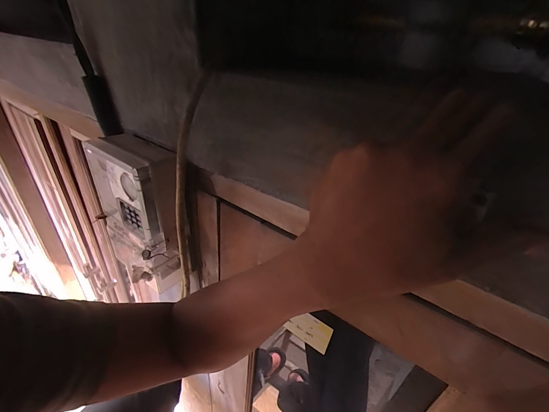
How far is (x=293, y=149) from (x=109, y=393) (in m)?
0.272

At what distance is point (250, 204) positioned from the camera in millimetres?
326

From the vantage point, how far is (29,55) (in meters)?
0.492

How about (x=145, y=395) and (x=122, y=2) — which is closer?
(x=122, y=2)

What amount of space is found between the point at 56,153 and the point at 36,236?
0.756 meters

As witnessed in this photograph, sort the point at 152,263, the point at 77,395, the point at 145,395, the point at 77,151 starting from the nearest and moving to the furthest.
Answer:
the point at 77,395 → the point at 152,263 → the point at 145,395 → the point at 77,151

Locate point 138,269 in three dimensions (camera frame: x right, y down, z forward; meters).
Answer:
(-0.195, 0.092, 0.377)

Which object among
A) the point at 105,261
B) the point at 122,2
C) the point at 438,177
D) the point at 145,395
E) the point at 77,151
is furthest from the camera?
the point at 105,261

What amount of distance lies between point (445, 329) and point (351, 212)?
17.5 cm

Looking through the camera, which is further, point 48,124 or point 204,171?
point 48,124

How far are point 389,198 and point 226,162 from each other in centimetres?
20.8

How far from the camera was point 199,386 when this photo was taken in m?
0.721

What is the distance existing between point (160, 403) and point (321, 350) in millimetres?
531

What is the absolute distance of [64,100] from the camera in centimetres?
49.1

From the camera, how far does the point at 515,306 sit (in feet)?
0.627

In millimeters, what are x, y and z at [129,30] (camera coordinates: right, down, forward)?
(-205, -249, 373)

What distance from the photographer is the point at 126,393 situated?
0.792 feet

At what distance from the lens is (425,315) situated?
24.4 cm

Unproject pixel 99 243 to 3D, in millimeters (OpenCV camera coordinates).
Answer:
(-710, 154, 1066)

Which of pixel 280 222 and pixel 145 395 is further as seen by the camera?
pixel 145 395

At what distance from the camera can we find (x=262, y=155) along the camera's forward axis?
0.884 ft

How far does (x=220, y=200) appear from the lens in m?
0.359

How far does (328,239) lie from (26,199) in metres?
1.708
